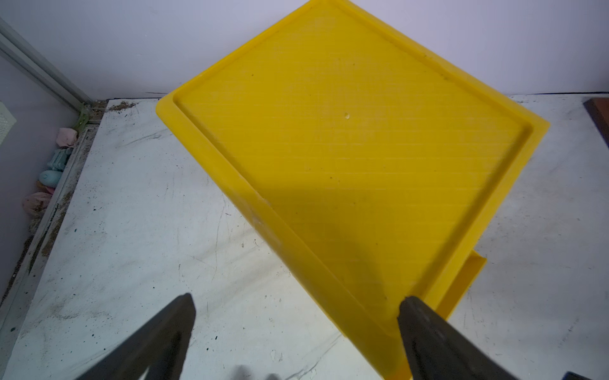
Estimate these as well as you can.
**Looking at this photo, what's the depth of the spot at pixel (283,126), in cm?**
I'd say 14.5 cm.

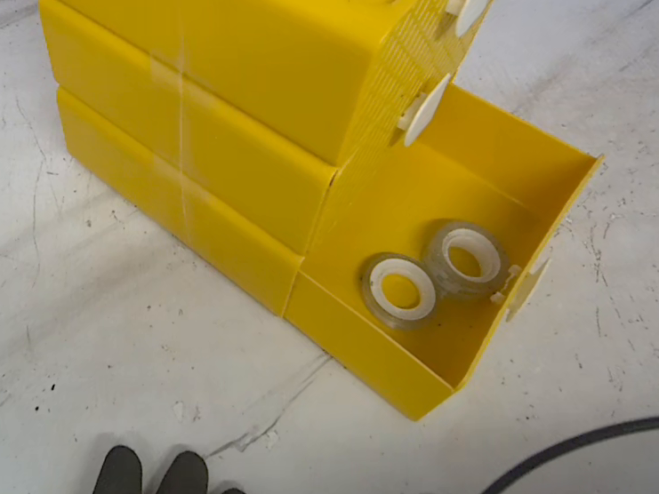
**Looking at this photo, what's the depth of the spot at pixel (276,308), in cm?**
I'd say 39.7 cm.

